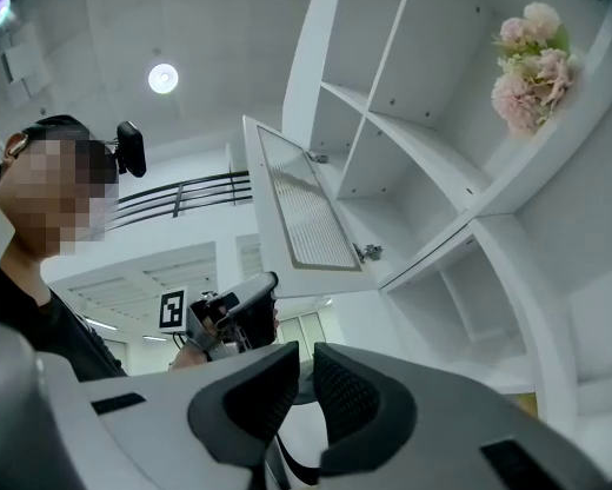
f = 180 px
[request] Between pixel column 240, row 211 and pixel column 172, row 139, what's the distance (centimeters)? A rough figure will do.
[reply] My estimate is 302 cm.
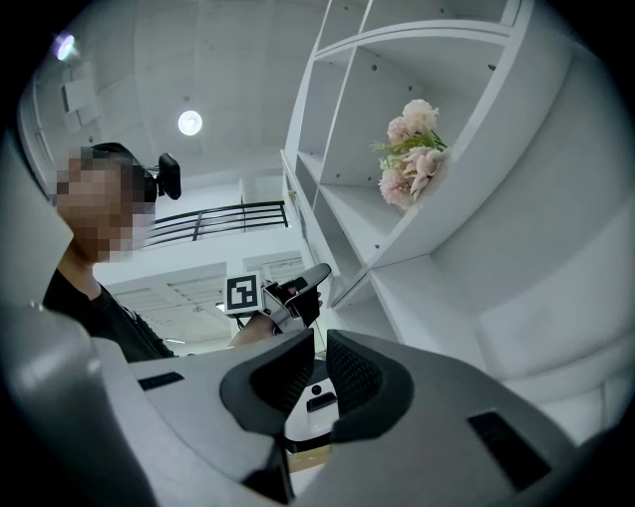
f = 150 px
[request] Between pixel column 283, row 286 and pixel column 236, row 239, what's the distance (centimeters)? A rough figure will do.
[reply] My estimate is 217 cm.
